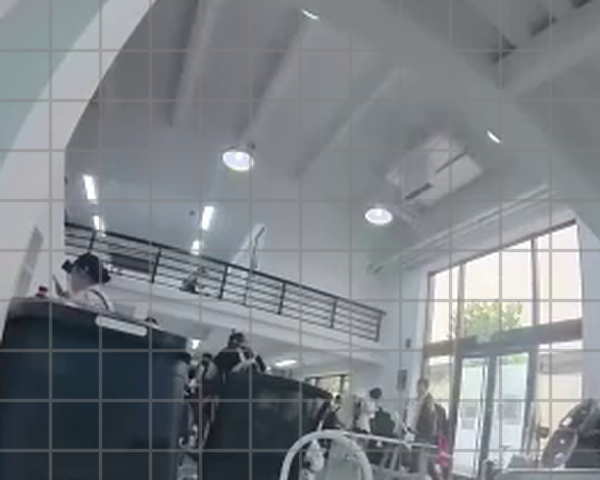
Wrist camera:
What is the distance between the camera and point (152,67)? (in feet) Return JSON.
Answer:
{"answer_ft": 17.5}
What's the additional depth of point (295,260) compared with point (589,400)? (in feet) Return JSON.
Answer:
{"answer_ft": 14.8}
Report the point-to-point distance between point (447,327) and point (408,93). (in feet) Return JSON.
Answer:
{"answer_ft": 12.5}
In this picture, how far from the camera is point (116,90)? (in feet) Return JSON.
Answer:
{"answer_ft": 18.5}
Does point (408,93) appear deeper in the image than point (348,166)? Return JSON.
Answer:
{"answer": false}
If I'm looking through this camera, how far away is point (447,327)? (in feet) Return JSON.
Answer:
{"answer_ft": 18.8}
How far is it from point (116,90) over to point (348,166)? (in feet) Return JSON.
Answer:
{"answer_ft": 13.2}
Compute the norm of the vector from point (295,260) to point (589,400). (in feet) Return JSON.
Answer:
{"answer_ft": 17.3}
